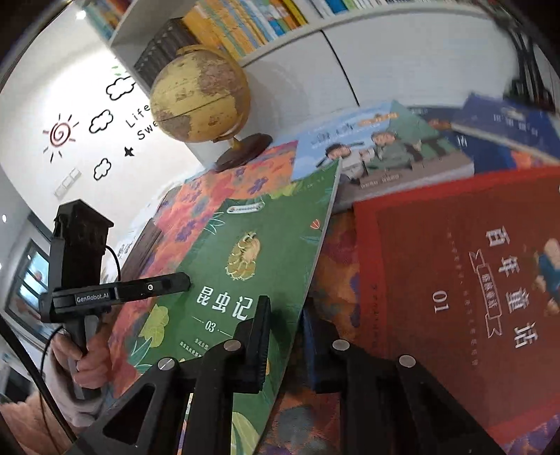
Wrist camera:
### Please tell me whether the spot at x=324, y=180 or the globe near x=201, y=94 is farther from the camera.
Of the spot at x=324, y=180 and the globe near x=201, y=94, the camera is farther from the globe near x=201, y=94.

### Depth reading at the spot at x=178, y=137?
The scene depth at the spot at x=178, y=137 is 34.1 centimeters.

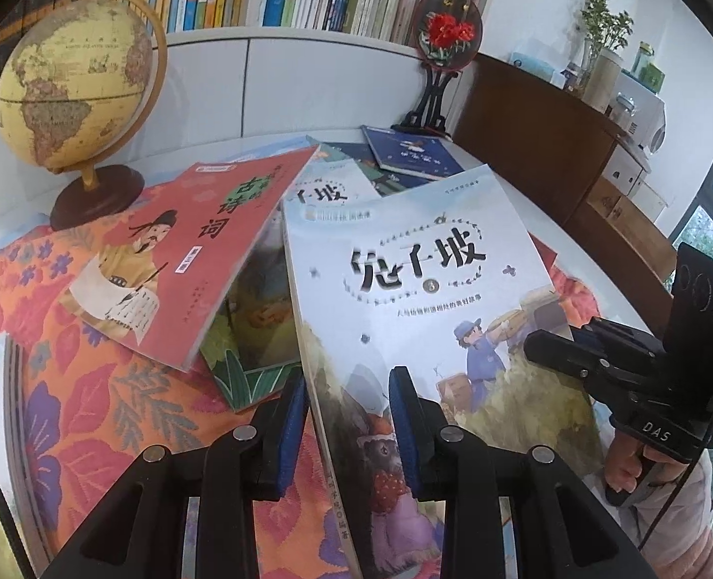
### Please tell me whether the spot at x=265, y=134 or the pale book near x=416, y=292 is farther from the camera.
Of the spot at x=265, y=134 and the pale book near x=416, y=292, the camera is farther from the spot at x=265, y=134.

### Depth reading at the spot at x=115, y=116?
The scene depth at the spot at x=115, y=116 is 18.9 centimeters.

